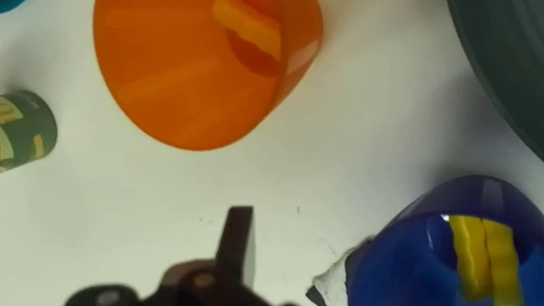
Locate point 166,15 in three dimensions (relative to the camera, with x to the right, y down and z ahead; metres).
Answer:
(-0.044, -0.058, 0.235)

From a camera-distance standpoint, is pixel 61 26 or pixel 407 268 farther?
pixel 61 26

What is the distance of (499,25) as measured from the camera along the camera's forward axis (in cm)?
20.4

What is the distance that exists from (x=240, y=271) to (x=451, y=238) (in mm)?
146

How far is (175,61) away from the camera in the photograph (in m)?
0.243

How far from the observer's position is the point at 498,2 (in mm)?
205

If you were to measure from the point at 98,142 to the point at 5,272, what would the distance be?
0.144 metres

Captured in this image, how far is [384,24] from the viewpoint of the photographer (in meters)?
0.241

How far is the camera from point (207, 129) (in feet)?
0.714

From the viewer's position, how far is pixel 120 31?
0.708 feet

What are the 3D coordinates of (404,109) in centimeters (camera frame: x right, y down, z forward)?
(6.0, -2.0, 24.8)

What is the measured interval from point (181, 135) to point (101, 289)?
0.109 metres

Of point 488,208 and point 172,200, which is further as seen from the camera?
point 172,200

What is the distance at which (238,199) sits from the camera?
0.981ft

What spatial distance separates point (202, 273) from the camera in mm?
118

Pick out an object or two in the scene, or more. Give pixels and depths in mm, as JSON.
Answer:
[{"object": "orange cup", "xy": [193, 40], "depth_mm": 253}]

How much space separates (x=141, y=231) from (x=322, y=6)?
174 mm

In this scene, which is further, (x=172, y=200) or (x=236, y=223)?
(x=172, y=200)
